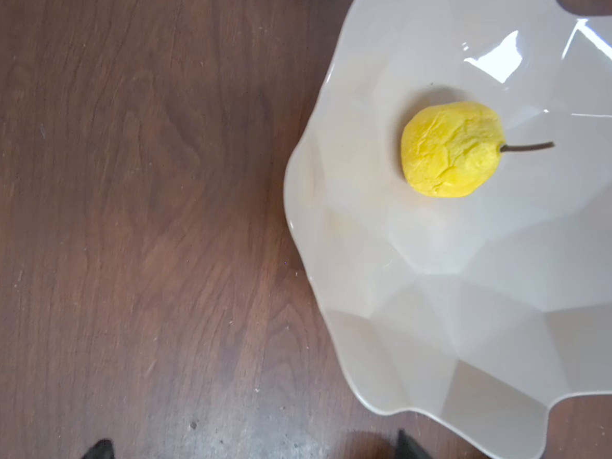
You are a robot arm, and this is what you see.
If a vertical line through the gripper splits the frame and I delete the piece holding the yellow fruit located at x=452, y=149, is it the right or left piece that gets deleted?
Answer: right
Cropping away the half of the image without the yellow fruit located at x=452, y=149, which half would be kept, left or right?
Answer: right
